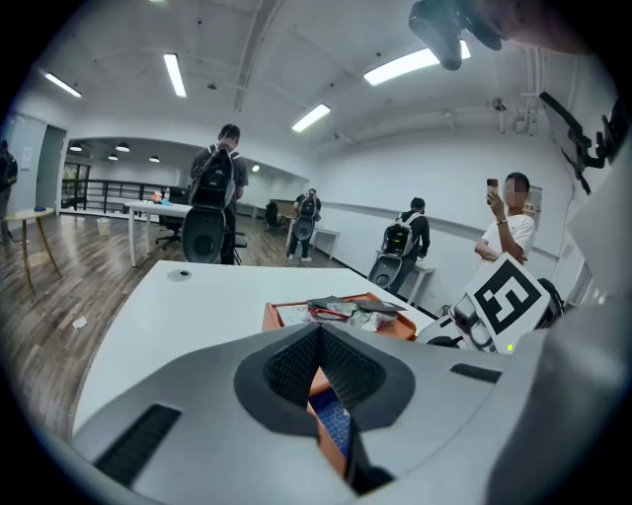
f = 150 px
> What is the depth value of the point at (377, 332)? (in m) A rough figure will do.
0.21 m
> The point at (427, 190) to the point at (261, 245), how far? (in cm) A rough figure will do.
356 cm
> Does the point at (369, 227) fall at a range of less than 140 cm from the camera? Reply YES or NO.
NO
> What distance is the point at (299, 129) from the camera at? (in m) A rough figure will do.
2.75 m
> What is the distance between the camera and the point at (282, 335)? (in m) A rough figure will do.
0.08 m
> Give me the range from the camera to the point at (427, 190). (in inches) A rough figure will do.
77 in
